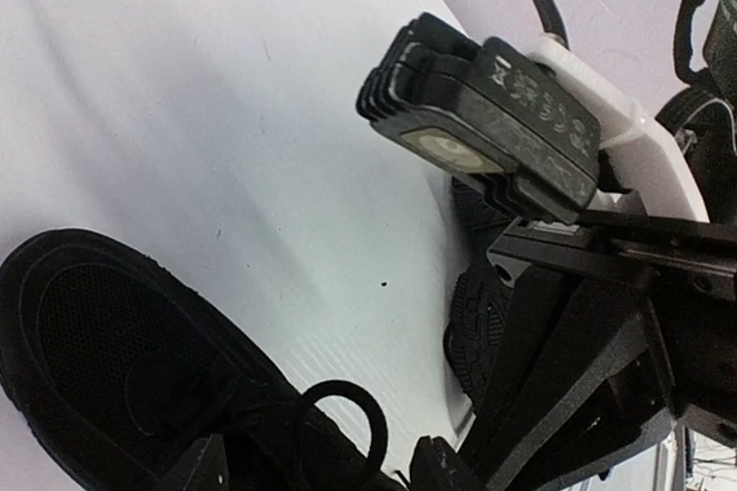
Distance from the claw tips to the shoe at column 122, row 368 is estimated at 2.9 inches.
